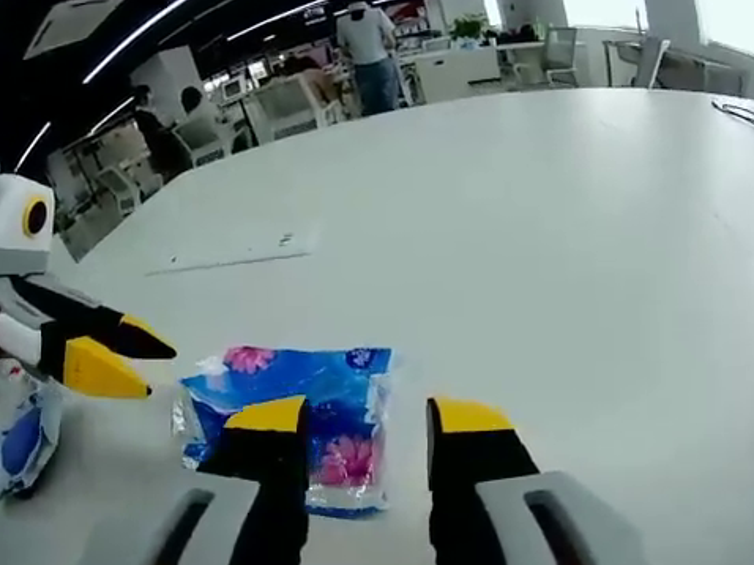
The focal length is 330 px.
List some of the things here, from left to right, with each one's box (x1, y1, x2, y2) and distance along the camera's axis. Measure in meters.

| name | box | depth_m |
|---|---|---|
| office chair | [96, 166, 140, 218] | 2.665 |
| blue floral tissue pack | [174, 347, 393, 518] | 0.155 |
| office chair | [175, 117, 230, 167] | 2.647 |
| office chair | [254, 74, 344, 144] | 2.381 |
| white desk | [399, 41, 588, 104] | 2.559 |
| green potted plant | [450, 14, 487, 47] | 2.701 |
| office chair | [513, 27, 577, 87] | 2.067 |

